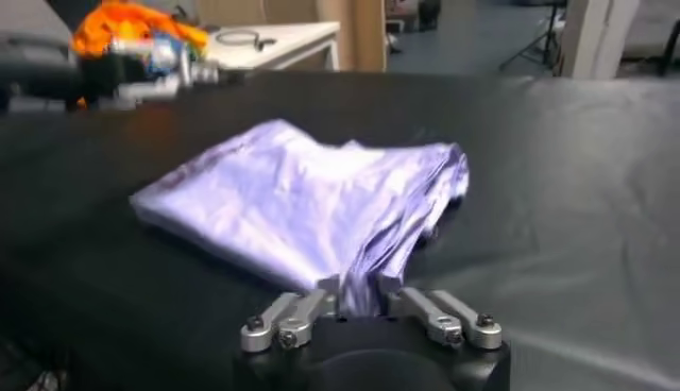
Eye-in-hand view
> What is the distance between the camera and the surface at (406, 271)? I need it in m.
Relative to the camera, the surface at (406, 271) sits at a depth of 0.252 m.
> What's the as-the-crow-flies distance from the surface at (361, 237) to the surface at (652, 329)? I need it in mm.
Measured in 3D, the distance from the surface at (361, 237) to the surface at (652, 329) is 173 mm.
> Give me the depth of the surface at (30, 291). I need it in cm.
The depth of the surface at (30, 291) is 28.9 cm.
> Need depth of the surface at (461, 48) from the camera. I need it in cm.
The surface at (461, 48) sits 351.0 cm from the camera.
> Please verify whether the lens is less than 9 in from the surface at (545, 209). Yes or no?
no
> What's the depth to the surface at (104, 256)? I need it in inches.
Seen from the camera, the surface at (104, 256) lies at a depth of 12.3 in.
